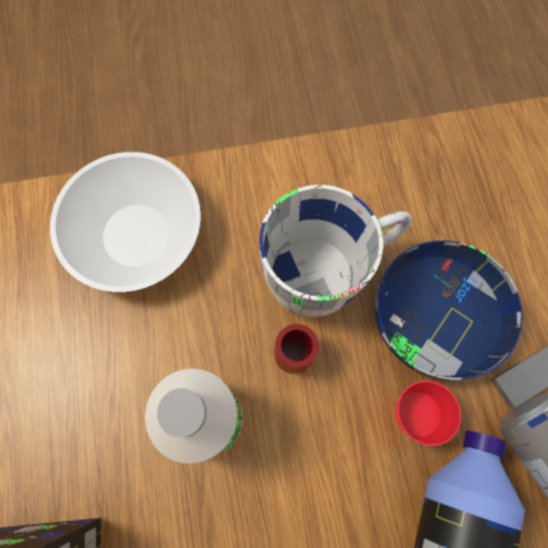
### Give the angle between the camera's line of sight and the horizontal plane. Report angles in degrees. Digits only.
73

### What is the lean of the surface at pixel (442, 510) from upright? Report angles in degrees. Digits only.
36

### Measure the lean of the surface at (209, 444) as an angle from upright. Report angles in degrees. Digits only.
34

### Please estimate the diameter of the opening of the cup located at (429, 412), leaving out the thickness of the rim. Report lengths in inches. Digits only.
1.9

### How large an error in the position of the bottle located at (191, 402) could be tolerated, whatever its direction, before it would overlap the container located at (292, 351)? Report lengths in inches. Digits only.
1.9

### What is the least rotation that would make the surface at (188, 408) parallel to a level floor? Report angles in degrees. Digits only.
0

